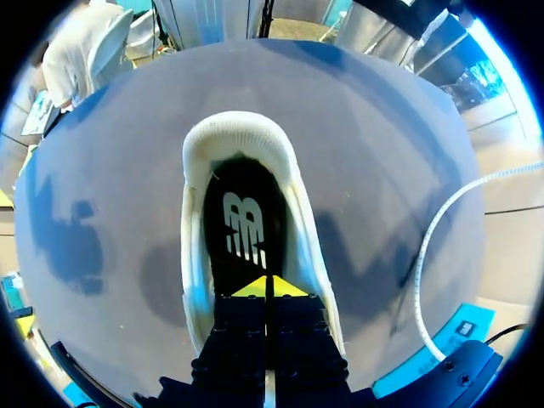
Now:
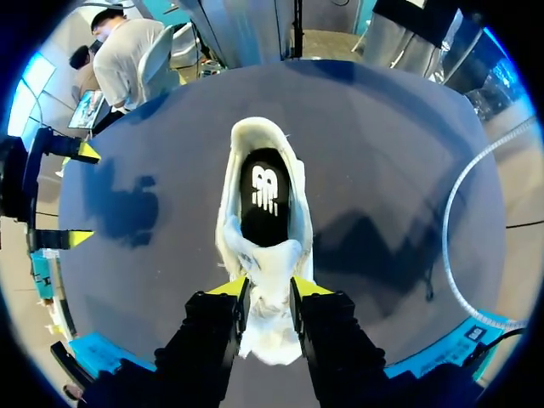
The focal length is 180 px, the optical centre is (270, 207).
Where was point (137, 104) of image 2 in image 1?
[86, 100]
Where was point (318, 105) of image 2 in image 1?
[306, 95]
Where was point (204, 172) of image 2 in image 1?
[152, 195]
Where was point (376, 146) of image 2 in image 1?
[377, 151]
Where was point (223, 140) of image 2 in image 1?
[175, 144]
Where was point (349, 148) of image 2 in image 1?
[348, 153]
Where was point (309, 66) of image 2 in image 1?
[292, 47]
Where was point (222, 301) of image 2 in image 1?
on the gripper
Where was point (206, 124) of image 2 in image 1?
[152, 122]
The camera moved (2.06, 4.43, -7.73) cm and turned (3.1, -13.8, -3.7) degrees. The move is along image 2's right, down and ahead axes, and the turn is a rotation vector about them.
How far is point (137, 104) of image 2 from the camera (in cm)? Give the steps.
In image 1: (86, 100)
Lens distortion: too large to triangulate
Depth ≈ 59.9 cm
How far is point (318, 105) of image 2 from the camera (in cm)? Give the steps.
In image 1: (306, 95)
Lens distortion: too large to triangulate
Depth ≈ 26.5 cm
